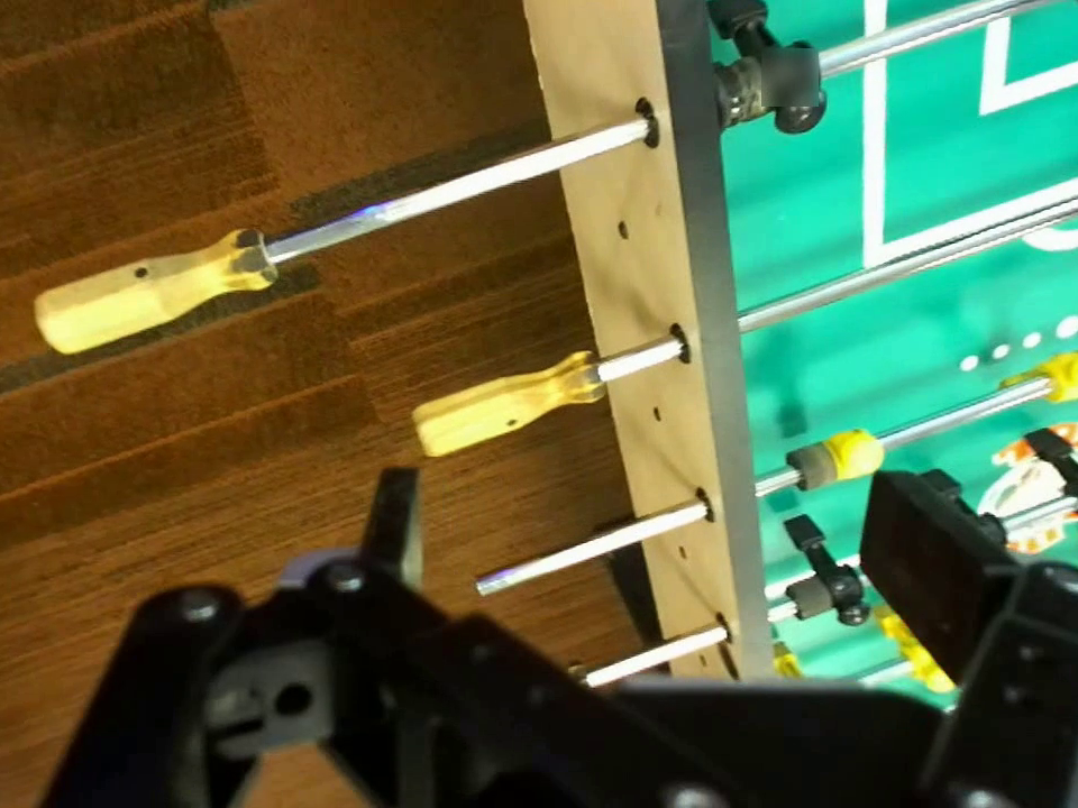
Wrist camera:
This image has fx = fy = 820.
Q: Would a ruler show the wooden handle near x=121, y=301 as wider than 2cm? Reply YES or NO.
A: YES
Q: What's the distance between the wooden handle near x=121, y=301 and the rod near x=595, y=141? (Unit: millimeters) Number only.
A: 277
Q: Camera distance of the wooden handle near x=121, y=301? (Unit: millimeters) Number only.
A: 426
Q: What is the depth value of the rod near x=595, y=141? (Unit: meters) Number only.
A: 0.481
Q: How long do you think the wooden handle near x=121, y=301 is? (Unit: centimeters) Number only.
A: 12.2
